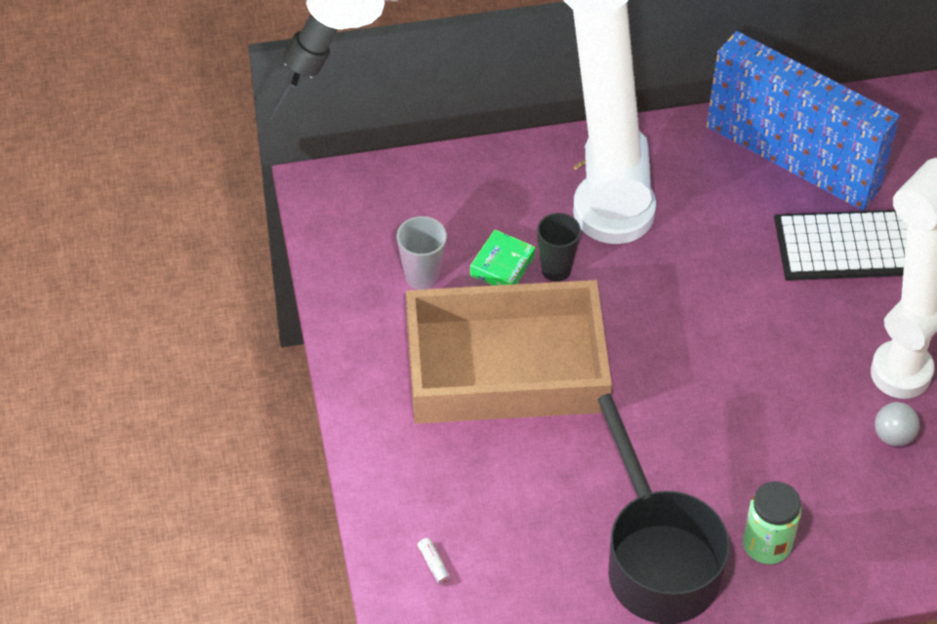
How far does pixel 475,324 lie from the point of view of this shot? 3.38 m.
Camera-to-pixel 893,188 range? 3.56 m.
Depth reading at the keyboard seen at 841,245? 3.46 m.
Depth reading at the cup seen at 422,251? 3.43 m.
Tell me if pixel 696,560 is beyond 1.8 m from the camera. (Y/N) Y.
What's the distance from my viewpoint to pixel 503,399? 3.24 m.
